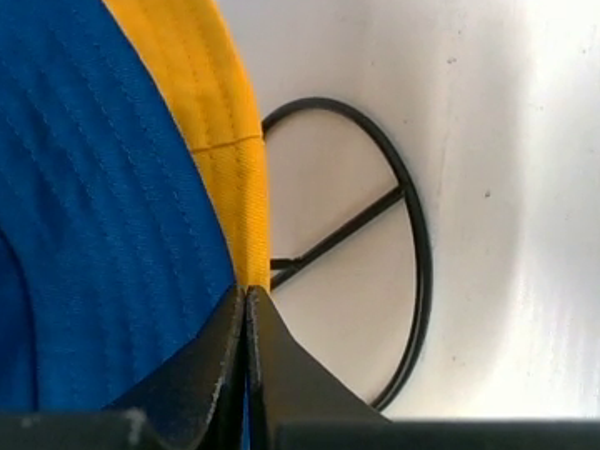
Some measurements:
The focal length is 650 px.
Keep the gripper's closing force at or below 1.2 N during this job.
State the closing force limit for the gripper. 1.2 N
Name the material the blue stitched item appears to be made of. woven fabric
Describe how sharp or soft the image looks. slightly soft and grainy
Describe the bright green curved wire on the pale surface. The curved wire on the pale surface is black, not green.
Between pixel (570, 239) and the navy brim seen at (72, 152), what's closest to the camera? navy brim seen at (72, 152)
